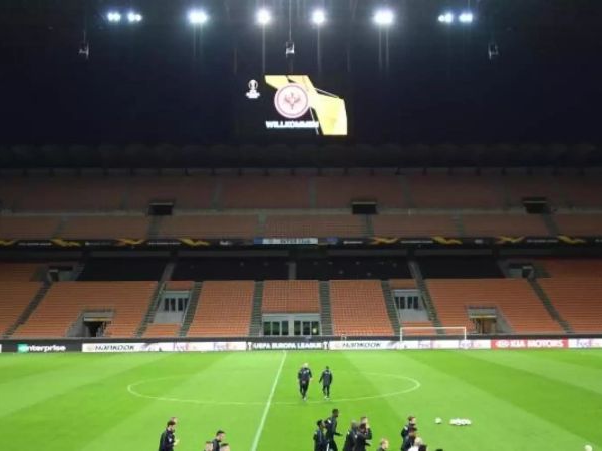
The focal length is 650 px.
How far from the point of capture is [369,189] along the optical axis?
64.3m

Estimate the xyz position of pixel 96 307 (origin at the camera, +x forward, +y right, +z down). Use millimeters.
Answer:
(51470, -16098, 6455)

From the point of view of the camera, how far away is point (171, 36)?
135 feet

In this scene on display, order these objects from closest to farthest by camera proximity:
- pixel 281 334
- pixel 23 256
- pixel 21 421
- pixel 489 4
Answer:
pixel 21 421, pixel 489 4, pixel 281 334, pixel 23 256

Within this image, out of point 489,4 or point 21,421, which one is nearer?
point 21,421

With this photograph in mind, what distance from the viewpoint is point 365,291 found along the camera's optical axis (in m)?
54.2

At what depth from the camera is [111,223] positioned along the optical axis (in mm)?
60076

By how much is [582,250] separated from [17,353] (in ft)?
159

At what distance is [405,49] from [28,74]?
87.0ft

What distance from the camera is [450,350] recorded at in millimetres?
43032

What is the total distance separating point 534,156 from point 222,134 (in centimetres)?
2962

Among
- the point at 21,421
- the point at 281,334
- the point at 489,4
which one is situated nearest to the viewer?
the point at 21,421

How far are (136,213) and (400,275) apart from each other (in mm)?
25590

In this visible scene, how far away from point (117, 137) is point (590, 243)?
141 feet

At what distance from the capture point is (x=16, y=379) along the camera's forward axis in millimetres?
29709

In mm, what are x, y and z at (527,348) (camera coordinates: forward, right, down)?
(43437, 15377, 8352)

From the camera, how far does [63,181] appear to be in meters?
64.9

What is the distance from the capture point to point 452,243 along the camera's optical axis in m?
56.1

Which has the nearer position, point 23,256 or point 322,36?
point 322,36

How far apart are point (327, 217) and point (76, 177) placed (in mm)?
25749

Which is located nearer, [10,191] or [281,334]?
[281,334]

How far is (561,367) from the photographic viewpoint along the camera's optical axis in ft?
104

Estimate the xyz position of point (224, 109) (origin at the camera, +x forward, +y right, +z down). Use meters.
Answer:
(52.27, -6.17, -9.34)
